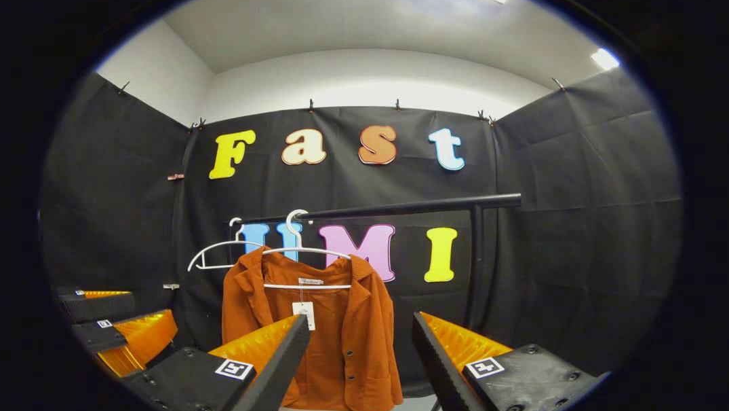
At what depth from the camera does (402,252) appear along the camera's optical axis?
3.293 ft

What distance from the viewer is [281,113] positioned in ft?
3.738

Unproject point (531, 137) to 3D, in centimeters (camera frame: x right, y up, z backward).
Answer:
(98.9, 47.9, -94.5)

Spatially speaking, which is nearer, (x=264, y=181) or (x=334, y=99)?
(x=264, y=181)

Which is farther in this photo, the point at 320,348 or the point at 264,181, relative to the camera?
the point at 264,181

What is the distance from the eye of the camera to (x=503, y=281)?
37.46 inches

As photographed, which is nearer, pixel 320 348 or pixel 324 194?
pixel 320 348

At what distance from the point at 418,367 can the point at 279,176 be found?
4.850 feet

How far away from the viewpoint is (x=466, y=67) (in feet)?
4.782

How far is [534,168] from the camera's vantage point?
3.034 feet

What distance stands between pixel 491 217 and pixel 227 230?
1428 mm

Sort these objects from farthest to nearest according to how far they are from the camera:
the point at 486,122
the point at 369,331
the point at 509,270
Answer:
the point at 486,122 → the point at 509,270 → the point at 369,331

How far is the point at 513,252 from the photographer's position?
978 mm

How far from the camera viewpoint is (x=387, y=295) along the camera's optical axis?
48.6 centimetres

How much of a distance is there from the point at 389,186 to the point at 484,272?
74.1cm

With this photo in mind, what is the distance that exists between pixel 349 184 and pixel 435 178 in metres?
0.451

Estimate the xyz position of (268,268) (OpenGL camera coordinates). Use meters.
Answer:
(-0.221, -0.162, -0.446)

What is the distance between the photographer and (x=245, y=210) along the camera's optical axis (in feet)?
3.279

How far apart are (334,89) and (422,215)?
1.114 meters

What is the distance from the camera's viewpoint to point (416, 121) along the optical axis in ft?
3.900

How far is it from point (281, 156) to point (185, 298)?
106.3 cm

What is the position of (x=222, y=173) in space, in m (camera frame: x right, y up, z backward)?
(-0.783, 0.215, -1.010)

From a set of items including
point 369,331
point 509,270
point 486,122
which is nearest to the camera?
point 369,331
